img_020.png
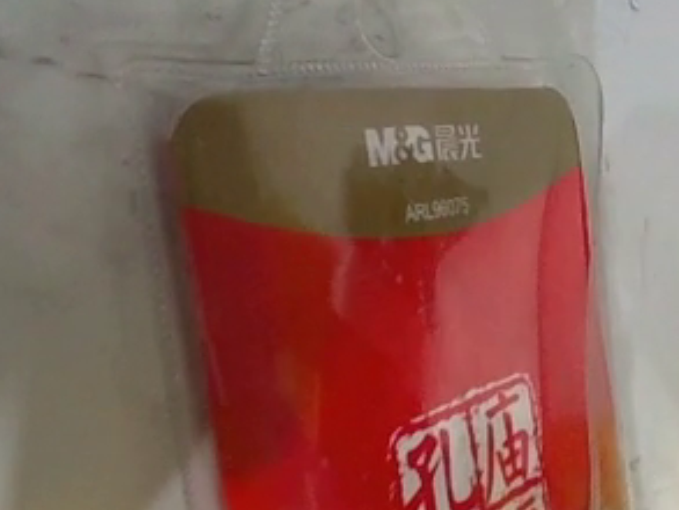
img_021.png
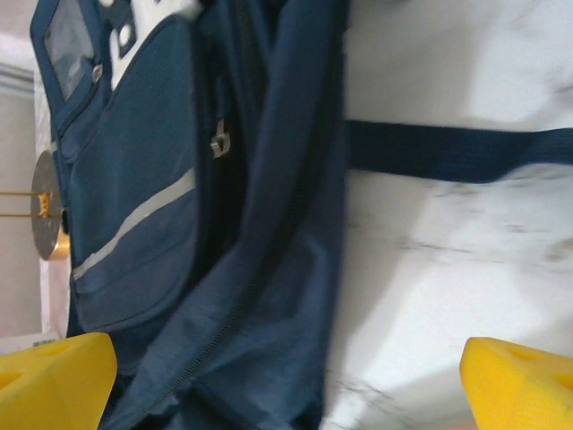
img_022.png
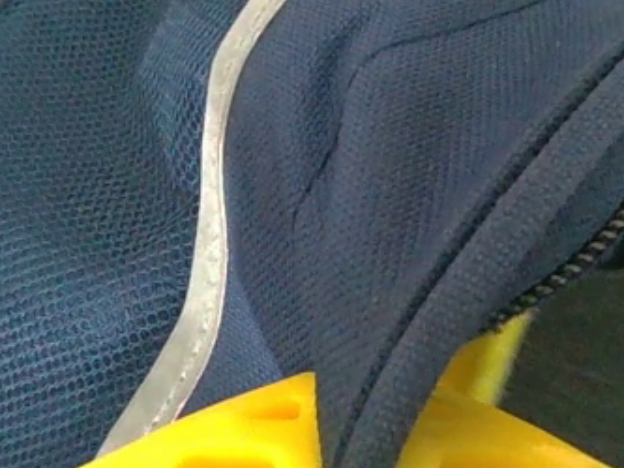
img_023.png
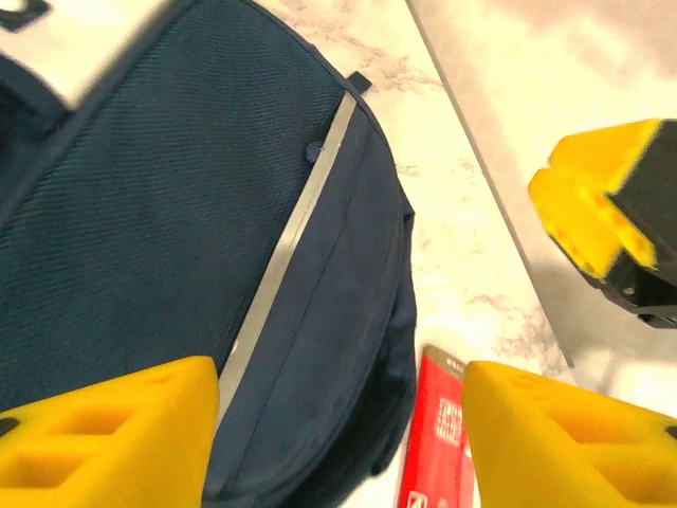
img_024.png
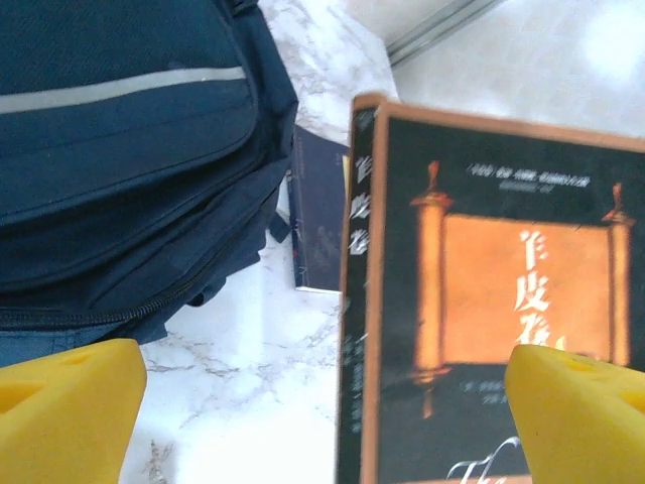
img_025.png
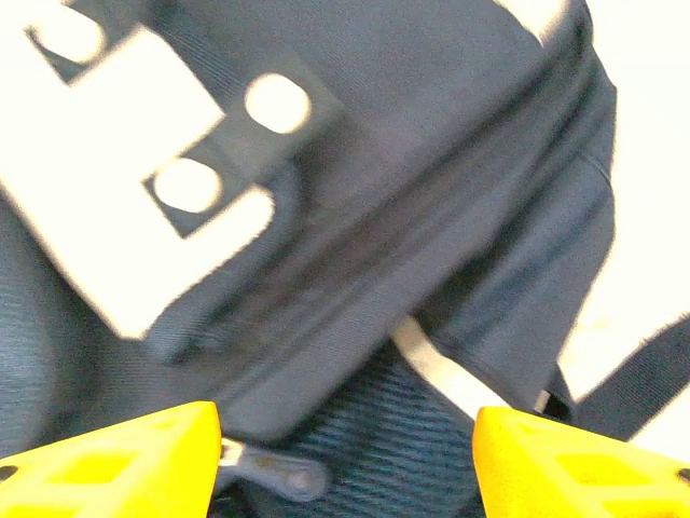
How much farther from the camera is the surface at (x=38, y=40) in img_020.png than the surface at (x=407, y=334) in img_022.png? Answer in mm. 23
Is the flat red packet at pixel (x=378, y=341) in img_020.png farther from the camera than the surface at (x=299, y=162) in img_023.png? No.
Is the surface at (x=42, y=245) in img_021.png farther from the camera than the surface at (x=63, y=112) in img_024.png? Yes.
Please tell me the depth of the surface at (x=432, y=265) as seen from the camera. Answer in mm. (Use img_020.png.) 123
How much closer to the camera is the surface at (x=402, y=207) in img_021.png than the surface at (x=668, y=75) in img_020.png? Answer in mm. 29
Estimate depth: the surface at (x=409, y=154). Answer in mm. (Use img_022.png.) 95
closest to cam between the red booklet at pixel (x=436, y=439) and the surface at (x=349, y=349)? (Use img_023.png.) surface at (x=349, y=349)
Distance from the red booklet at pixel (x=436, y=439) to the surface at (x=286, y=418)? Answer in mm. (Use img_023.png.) 216
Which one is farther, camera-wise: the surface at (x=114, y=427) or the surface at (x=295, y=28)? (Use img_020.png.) surface at (x=295, y=28)
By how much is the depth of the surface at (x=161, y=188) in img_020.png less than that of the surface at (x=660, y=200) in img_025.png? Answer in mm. 117
